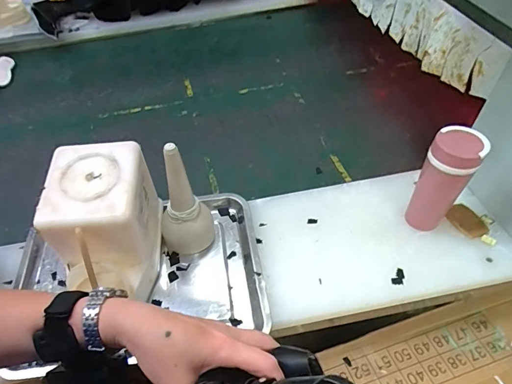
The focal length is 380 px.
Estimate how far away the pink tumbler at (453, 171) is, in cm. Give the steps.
Edge pixels: (471, 128), (411, 227)
Real size ≈ 17.8 cm
Size in pixels = √((471 - 411)² + (227 - 128)²) = 116 px
Depth = focal length · real size / size in pixels = 380 · 17.8 / 116 = 58.3 cm
